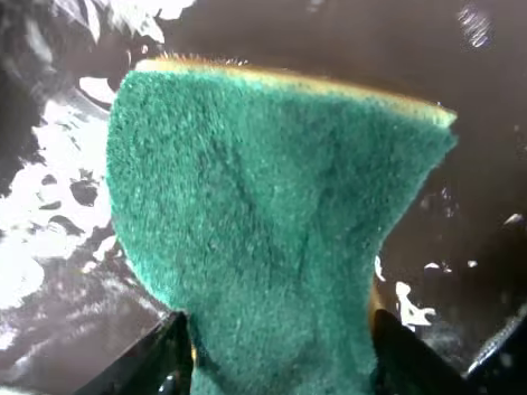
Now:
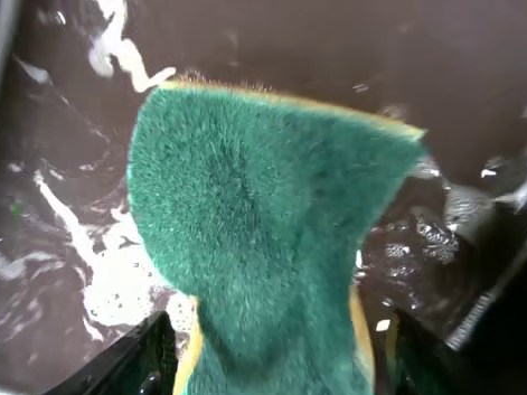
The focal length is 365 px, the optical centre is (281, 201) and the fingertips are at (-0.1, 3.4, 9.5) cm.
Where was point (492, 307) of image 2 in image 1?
[521, 327]
